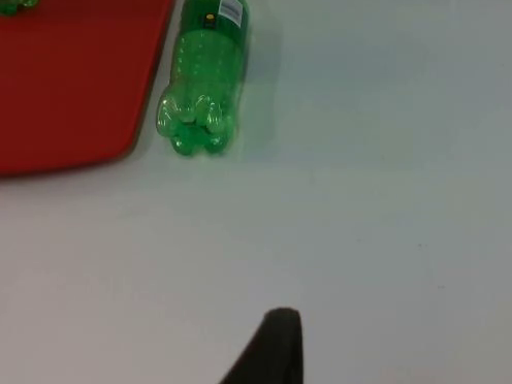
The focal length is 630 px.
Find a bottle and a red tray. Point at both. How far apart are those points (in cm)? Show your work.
Bottle: at (196, 117), depth ≈ 48.7 cm
Red tray: at (78, 55), depth ≈ 59.9 cm
Difference in the image plane ≈ 15.1 cm
Depth difference = 59.9 - 48.7 = 11.2 cm
Straight-line distance = √(difference in the image plane² + depth difference²) = √(15.1² + 11.2²) = 18.8 cm
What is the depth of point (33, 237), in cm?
46.8
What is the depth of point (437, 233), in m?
0.46
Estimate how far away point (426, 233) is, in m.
0.46
